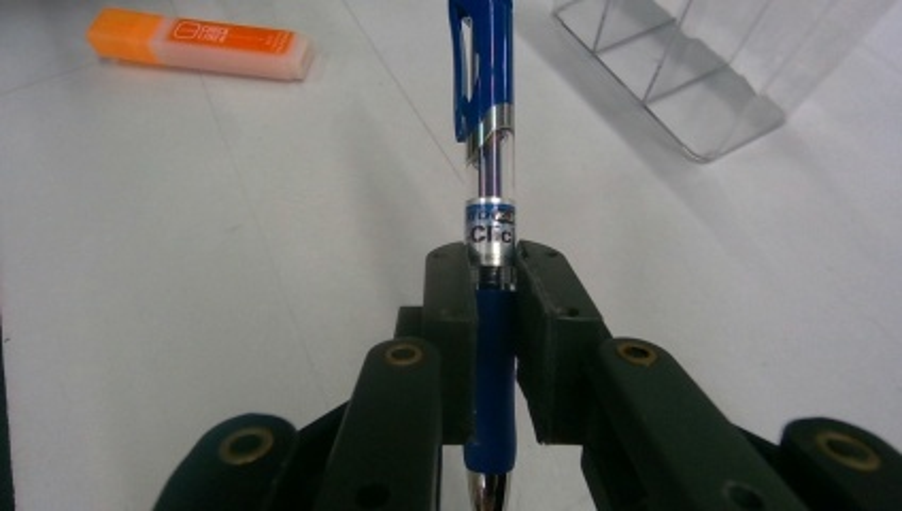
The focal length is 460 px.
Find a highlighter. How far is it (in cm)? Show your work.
Location: (141, 37)
Edges: (88, 30), (312, 59)
Size in the image = sqrt((312 - 88)^2 + (59 - 30)^2) = 226 px
Physical size ≈ 11.9 cm
Distance from the camera = focal length * physical size / size in the image = 460 * 11.9 / 226 = 24.2 cm
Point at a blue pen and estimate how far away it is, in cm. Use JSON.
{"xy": [492, 207], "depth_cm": 9.0}
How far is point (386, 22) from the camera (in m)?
0.265
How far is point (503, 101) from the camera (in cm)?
9.1
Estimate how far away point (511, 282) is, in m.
0.092
